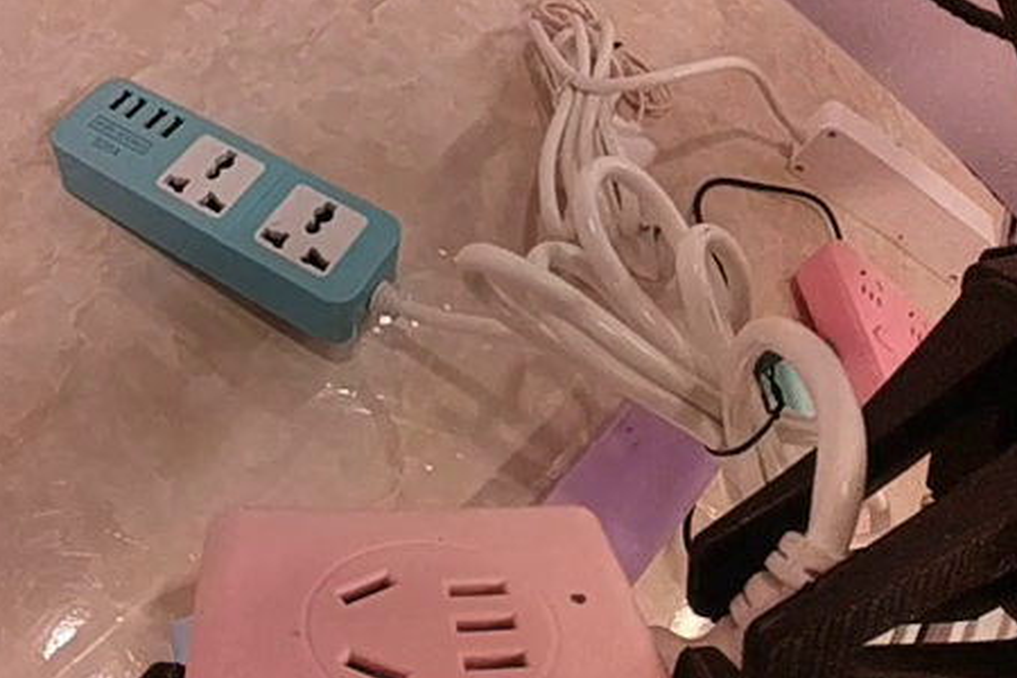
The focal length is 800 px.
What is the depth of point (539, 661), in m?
0.087
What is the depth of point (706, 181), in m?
0.449
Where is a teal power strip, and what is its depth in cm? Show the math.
Location: (222, 204)
Edges: (190, 265), (255, 146)
Span in the image = sqrt((255 - 190)**2 + (265 - 146)**2) = 136 px
Real span ~ 5.6 cm
Distance = focal length * real span / span in the image = 800 * 5.6 / 136 = 32.9 cm
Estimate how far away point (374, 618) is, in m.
0.092
